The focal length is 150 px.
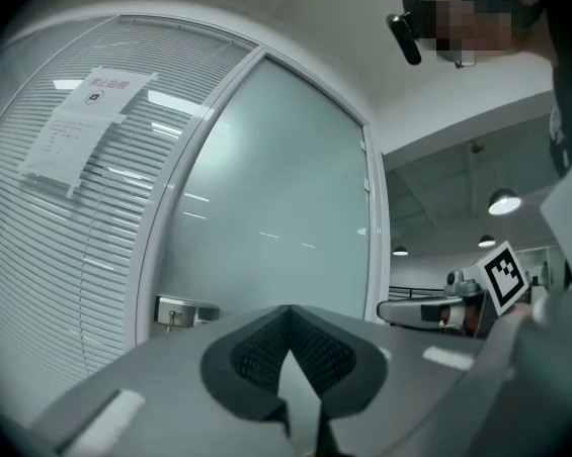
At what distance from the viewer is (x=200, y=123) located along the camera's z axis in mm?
364

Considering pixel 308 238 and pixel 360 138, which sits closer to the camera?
pixel 308 238

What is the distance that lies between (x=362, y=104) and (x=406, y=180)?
2606 mm

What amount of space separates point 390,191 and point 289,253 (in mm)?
3688

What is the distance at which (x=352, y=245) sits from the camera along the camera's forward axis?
65.0 cm

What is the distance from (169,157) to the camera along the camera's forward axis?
12.29 inches

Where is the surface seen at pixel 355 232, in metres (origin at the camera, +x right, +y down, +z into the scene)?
(0.328, 0.016, 0.676)

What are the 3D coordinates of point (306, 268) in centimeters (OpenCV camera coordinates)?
(6.9, 13.7, 50.6)

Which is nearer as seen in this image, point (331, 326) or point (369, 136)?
point (331, 326)

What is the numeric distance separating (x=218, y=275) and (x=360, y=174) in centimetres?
85.6

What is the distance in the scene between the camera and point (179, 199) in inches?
13.41

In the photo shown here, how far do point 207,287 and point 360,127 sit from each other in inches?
51.93

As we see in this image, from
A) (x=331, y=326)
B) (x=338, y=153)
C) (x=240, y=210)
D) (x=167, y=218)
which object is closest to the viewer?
(x=331, y=326)

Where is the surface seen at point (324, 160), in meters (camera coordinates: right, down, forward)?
(0.173, -0.312, 0.650)

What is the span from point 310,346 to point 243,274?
1.173 feet

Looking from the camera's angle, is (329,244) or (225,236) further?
(329,244)

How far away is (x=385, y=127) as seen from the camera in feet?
3.282

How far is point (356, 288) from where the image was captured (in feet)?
2.047

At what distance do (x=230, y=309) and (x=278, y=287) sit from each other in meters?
0.155

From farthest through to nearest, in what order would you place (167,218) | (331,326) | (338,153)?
(338,153) > (167,218) > (331,326)

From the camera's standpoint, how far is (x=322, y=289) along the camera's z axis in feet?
1.722

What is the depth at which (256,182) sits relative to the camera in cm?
46.5

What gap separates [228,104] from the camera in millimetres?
454
